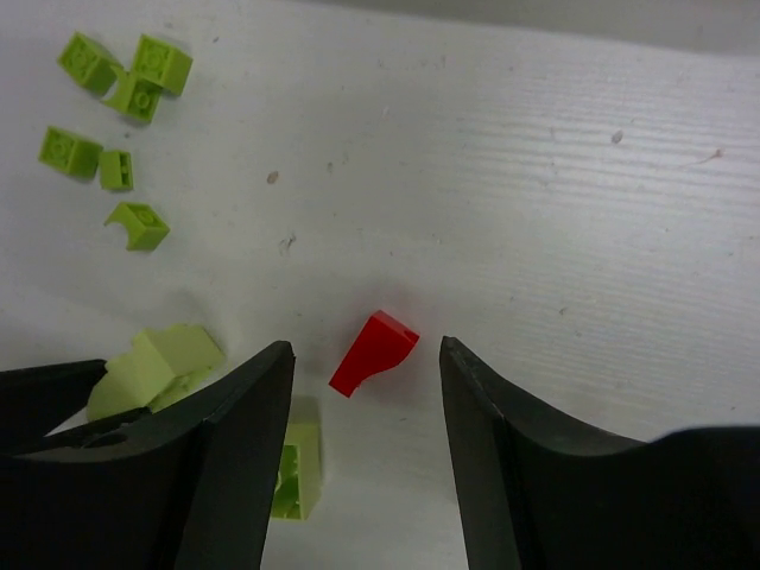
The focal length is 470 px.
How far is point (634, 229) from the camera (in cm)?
16.4
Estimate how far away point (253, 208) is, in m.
0.192
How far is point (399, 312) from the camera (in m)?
0.183
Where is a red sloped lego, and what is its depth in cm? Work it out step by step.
Location: (374, 352)
Endpoints: (349, 397), (398, 322)
Size in pixels = sqrt((398 - 349)^2 + (397 - 322)^2) = 90 px
Real size: about 3.4 cm
Depth = focal length * real size / size in pixels = 470 * 3.4 / 90 = 17.8 cm
